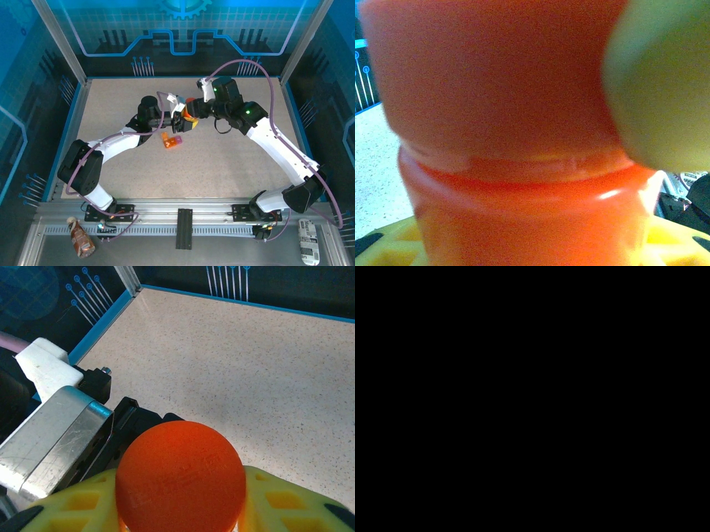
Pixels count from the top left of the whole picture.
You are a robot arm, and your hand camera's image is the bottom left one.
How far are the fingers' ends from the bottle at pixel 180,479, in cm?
The bottle at pixel 180,479 sits 1.9 cm from the gripper's fingertips.
